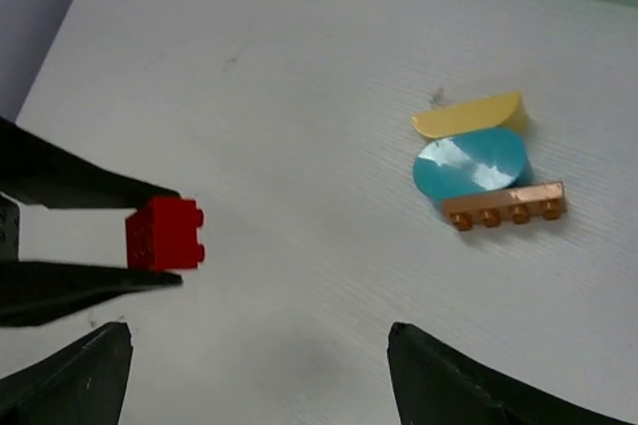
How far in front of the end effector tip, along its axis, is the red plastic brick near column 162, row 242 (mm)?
72 mm
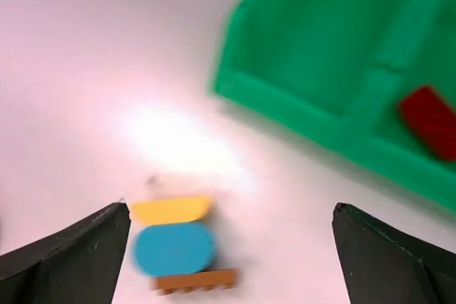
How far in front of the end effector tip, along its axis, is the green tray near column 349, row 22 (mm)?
246 mm
